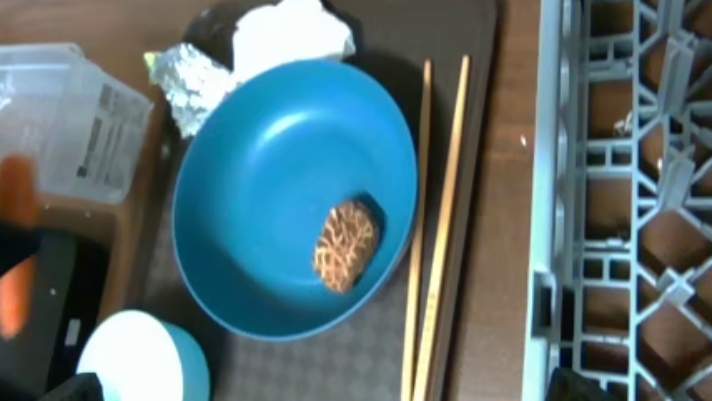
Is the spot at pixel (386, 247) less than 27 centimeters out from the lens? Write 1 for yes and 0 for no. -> 0
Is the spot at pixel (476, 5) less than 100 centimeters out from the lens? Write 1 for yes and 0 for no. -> 1
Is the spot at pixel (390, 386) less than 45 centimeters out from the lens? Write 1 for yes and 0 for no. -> 1
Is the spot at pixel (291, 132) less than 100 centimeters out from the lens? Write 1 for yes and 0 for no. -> 1
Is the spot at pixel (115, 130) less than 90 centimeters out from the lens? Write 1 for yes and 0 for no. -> 1
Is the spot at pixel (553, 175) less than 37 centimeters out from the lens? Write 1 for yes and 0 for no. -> 1
